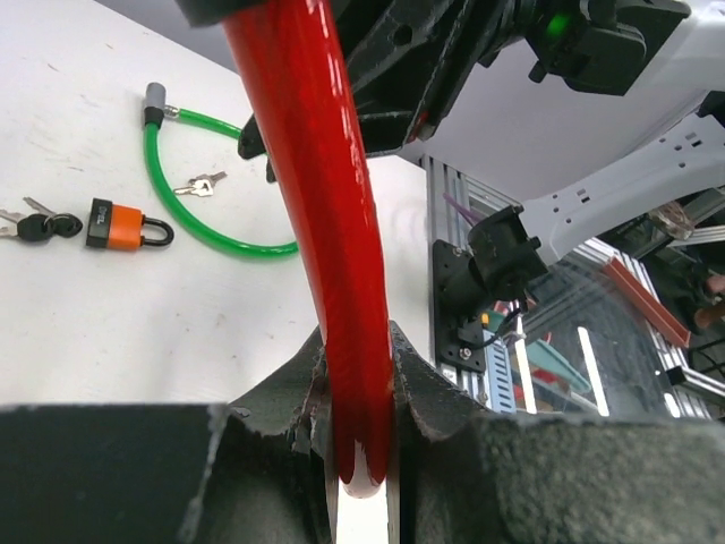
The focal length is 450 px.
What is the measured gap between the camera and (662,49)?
10.91 inches

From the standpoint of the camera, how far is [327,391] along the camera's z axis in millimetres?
92

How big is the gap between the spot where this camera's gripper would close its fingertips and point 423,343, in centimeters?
38.6

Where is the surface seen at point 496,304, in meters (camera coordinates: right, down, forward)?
(0.185, 0.039, 0.614)

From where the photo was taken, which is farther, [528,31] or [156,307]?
[156,307]

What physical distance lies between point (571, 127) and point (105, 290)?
0.710 m

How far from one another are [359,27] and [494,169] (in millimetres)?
661

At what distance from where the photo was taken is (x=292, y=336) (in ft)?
1.455

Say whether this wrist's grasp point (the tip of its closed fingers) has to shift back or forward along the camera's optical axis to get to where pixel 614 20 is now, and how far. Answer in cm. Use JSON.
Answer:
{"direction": "forward", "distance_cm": 9.8}

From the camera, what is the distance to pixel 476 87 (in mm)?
688

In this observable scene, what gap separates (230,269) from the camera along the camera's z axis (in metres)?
0.452

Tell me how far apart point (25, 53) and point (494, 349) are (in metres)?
0.645

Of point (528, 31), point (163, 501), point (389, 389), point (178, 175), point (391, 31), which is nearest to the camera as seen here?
point (163, 501)

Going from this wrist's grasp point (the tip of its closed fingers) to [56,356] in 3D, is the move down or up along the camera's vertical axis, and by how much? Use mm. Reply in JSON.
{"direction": "down", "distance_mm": 43}

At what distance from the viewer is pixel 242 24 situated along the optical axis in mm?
66

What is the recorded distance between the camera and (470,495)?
0.035m

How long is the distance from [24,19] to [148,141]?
0.215 m

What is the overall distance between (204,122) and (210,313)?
0.867ft

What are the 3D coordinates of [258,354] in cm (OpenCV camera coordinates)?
(-9.7, 7.3, 41.5)

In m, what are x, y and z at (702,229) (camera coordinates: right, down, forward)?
(1.843, -0.254, 2.382)

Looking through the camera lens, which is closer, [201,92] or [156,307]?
[156,307]

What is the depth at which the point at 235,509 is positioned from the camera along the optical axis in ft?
0.134

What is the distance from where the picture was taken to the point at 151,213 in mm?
445

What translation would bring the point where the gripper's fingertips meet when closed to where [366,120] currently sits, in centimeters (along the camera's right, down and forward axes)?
(0.2, -9.2, 6.1)

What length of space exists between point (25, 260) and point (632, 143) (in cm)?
84.8

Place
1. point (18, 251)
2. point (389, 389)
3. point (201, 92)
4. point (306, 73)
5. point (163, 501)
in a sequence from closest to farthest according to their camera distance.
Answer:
point (163, 501)
point (306, 73)
point (389, 389)
point (18, 251)
point (201, 92)

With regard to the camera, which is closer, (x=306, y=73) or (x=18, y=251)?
(x=306, y=73)
